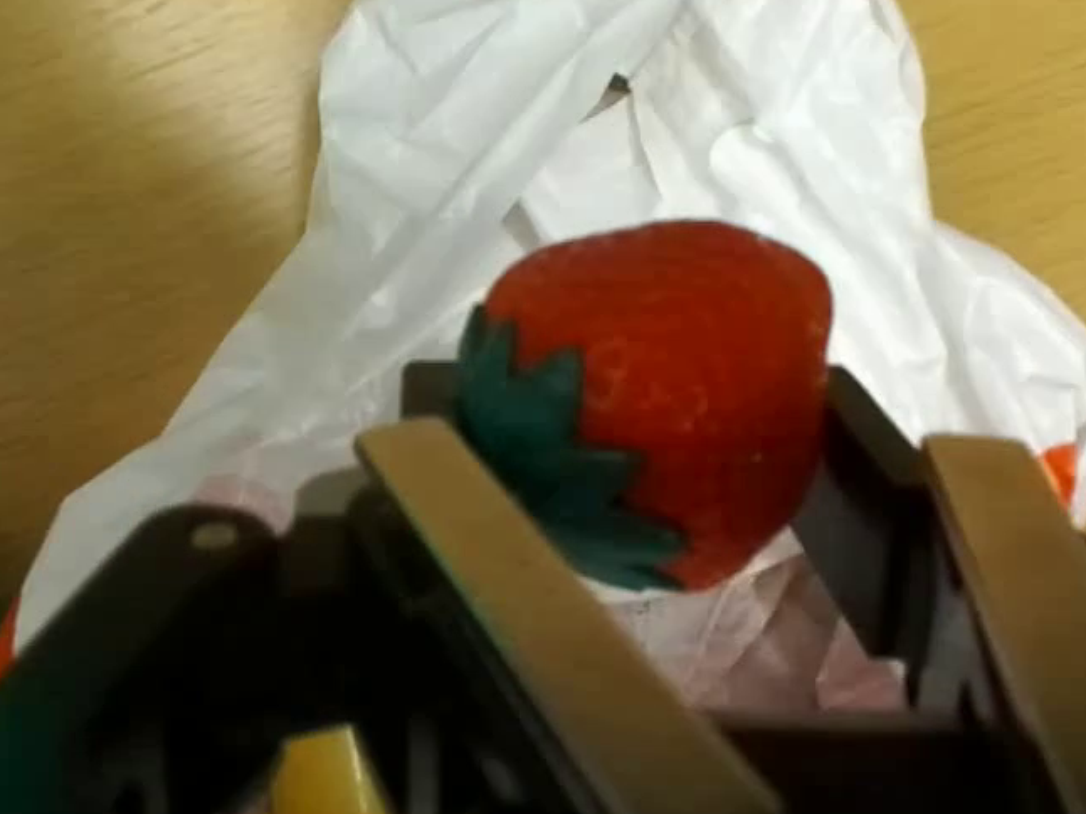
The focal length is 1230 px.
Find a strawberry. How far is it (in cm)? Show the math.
Location: (641, 350)
Opposite edges: (458, 391), (822, 413)
Span in the image = √((822 - 458)² + (413 - 391)²) = 365 px
True span ≈ 4.5 cm
Distance = focal length × true span / span in the image = 1230 × 4.5 / 365 = 15.2 cm
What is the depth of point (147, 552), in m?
0.11
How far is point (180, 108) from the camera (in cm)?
32.5
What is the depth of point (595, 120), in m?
0.29
